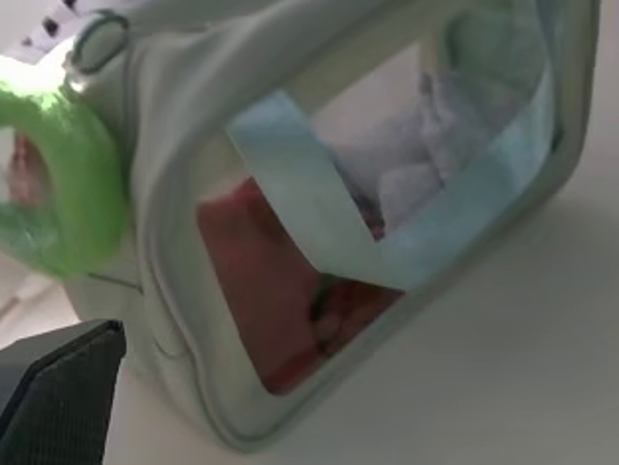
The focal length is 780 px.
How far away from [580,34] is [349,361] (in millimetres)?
179

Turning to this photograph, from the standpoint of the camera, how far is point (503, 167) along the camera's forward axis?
330 mm

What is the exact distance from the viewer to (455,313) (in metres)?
0.35

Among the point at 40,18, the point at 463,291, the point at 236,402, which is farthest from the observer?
the point at 40,18

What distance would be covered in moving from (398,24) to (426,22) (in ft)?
0.05

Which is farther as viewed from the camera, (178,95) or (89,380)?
(178,95)

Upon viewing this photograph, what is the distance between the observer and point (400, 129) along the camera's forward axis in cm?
37.3

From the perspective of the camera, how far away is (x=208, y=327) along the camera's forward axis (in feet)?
0.87

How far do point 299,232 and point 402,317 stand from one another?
9.8cm

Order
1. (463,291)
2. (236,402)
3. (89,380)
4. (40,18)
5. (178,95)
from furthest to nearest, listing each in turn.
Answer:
1. (40,18)
2. (463,291)
3. (236,402)
4. (178,95)
5. (89,380)

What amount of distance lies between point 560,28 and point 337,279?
0.15 metres

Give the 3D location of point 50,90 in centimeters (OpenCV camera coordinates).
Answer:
(-7.7, -4.2, 23.7)

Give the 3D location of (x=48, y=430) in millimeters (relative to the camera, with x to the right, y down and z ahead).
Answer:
(-26, 20, 75)

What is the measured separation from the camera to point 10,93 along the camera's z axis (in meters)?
0.24

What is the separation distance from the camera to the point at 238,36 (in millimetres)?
236

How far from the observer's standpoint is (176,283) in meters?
0.25

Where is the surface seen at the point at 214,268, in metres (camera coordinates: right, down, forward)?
(-0.034, 0.014, 0.284)

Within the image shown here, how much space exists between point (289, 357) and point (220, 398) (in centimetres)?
3.5

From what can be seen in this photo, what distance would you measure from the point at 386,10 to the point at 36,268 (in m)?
0.14

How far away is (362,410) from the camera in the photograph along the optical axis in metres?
0.32

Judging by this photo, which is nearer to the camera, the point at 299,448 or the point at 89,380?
the point at 89,380

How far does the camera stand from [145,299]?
0.26 meters

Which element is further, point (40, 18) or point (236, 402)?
point (40, 18)
